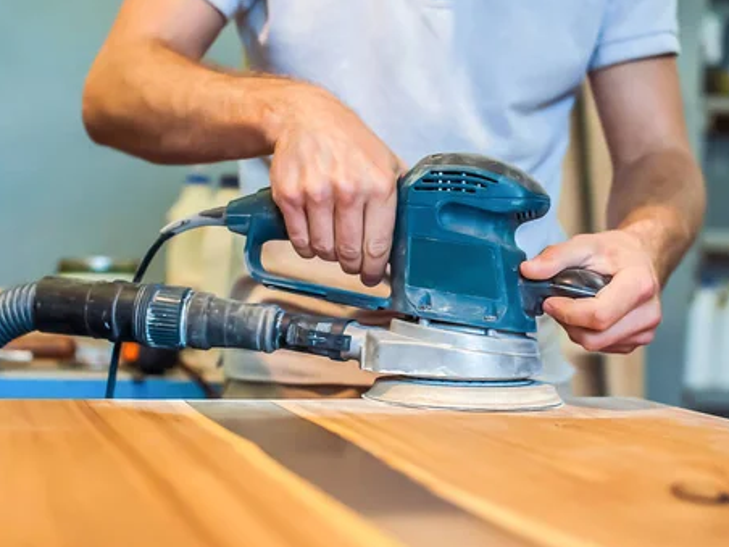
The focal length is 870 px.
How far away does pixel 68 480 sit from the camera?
0.42 metres

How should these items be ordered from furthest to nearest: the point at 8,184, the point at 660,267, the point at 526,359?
the point at 8,184 > the point at 660,267 > the point at 526,359

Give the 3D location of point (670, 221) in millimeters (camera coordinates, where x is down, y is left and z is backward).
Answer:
(-55, -327, -929)

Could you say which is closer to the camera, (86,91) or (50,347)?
(86,91)

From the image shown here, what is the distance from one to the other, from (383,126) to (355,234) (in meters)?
0.28

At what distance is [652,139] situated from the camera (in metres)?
1.11

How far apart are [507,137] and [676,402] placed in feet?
3.73

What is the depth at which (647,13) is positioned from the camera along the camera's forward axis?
108 cm

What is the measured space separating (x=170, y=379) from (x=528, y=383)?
2.07 feet

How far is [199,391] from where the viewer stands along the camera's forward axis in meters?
1.18

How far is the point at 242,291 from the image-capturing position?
3.08 ft

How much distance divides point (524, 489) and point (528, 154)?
62 cm

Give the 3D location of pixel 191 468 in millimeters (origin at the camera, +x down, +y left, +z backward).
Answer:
(99, 88, -446)

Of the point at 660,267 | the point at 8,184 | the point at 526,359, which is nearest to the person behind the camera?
the point at 526,359

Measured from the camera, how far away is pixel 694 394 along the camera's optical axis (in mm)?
2189

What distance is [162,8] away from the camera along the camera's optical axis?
35.2 inches

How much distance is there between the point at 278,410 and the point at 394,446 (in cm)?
14

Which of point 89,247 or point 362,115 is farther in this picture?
point 89,247

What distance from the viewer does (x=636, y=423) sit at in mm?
653

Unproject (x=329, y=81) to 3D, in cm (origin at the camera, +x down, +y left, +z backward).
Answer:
(-20, 4, -93)

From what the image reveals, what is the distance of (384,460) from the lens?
0.49 m

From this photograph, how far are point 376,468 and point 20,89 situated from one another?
1774 mm

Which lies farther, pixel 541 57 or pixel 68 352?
pixel 68 352
